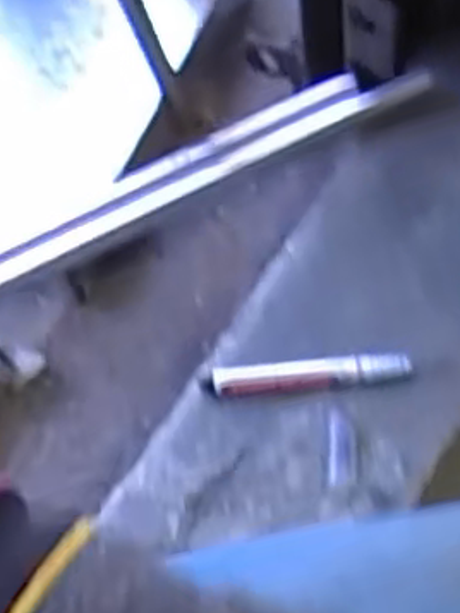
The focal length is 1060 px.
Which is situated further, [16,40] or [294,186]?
[16,40]

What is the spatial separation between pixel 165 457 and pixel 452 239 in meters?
0.20

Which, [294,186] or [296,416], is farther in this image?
[294,186]

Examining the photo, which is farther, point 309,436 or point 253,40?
point 253,40

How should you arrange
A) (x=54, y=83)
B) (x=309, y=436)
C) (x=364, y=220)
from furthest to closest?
1. (x=54, y=83)
2. (x=364, y=220)
3. (x=309, y=436)

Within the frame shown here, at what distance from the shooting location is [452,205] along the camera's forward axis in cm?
60.4

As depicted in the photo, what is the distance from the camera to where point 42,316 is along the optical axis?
739mm

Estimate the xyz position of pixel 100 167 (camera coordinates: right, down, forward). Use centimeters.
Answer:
(-10.4, -11.2, 87.7)

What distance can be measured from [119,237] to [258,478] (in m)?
0.18

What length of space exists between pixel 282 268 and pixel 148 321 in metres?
0.14

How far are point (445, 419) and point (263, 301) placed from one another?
0.12 meters

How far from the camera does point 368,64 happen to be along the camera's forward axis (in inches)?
26.27

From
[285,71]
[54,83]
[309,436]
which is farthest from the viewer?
[54,83]

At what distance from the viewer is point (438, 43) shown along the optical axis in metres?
0.63

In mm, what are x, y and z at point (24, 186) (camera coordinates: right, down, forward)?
(-168, -98, 898)

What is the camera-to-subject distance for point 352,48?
67.1cm

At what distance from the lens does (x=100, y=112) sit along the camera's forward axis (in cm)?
85.9

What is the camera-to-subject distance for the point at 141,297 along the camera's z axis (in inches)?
29.02

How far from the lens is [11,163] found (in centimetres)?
89.4

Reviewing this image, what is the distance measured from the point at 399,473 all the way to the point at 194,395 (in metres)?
0.12

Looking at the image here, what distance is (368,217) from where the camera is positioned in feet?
2.00

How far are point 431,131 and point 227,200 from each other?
0.19 meters

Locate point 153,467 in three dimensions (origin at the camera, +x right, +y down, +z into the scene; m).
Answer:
(-0.040, 0.084, 0.555)
